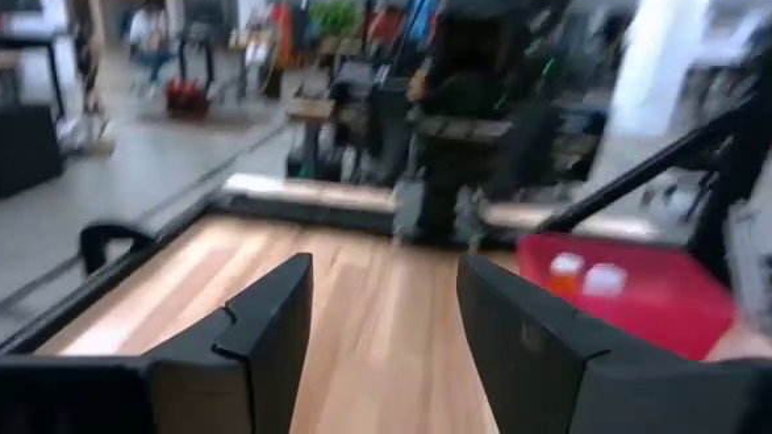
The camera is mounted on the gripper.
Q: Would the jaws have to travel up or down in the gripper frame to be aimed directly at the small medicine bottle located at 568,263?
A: Shift down.
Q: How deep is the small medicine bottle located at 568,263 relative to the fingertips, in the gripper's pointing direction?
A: Approximately 0.326 m.
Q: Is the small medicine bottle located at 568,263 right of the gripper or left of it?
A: Right, judging by the image.
